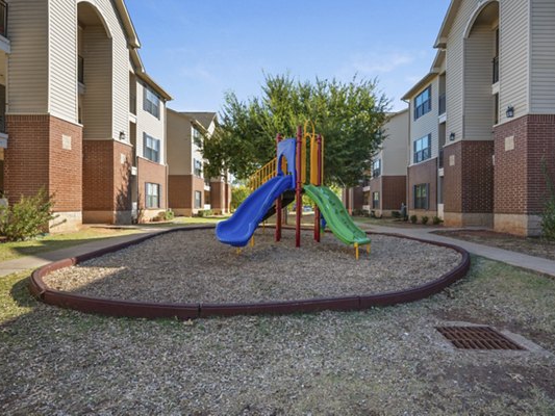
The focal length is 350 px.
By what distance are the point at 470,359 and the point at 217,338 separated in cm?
262

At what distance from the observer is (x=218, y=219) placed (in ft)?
93.5

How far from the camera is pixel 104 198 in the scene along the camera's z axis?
1934 centimetres

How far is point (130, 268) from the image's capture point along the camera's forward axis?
7.17m

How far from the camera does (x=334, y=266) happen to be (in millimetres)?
7363

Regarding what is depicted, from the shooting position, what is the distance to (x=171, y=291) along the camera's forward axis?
549 cm

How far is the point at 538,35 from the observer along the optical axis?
12.7 metres

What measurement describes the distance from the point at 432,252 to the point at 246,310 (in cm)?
643

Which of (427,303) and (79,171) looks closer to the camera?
(427,303)

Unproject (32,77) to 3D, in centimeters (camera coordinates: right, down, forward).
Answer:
(-965, -516, 1379)

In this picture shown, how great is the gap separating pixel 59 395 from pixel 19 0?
16.9 metres

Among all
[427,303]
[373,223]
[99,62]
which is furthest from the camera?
[373,223]

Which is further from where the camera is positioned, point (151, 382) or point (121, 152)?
point (121, 152)

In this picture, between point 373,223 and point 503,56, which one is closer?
point 503,56

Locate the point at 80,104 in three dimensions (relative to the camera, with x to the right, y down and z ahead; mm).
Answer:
(-10749, -5664, 19058)

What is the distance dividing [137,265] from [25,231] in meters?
6.70

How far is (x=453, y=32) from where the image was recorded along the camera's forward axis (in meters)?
19.2

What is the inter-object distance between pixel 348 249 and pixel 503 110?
34.3 ft

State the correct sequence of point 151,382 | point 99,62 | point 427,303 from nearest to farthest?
point 151,382
point 427,303
point 99,62

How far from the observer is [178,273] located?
679 centimetres

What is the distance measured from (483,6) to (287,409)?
20.1 meters

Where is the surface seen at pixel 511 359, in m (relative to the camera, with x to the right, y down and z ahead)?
(2.35, 1.52, 3.43)

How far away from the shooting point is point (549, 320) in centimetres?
454
